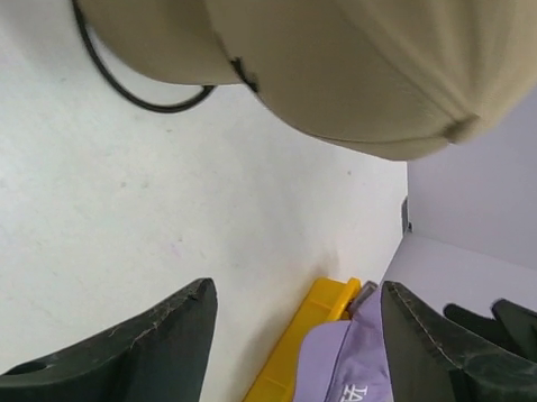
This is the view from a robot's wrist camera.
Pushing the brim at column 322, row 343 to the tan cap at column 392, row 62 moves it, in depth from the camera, closer
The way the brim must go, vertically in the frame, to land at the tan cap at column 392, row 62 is up.
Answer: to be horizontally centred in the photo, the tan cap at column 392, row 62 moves left.
